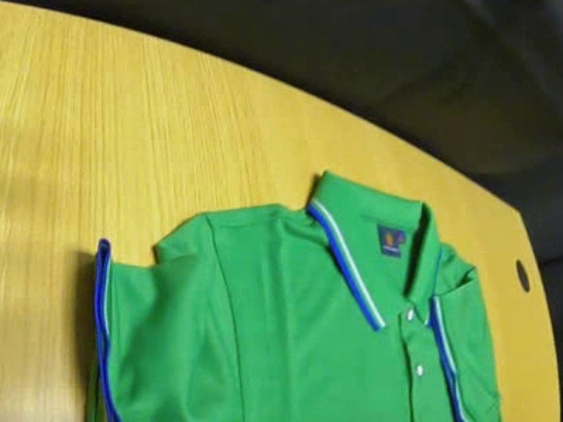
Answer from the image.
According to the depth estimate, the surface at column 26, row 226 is 17.4 cm from the camera.
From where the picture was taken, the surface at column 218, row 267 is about 23.2 cm away.
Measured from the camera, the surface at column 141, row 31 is 30.4 cm away.
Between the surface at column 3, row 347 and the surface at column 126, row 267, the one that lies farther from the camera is the surface at column 126, row 267.
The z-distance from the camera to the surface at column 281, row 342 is 23.9 cm.
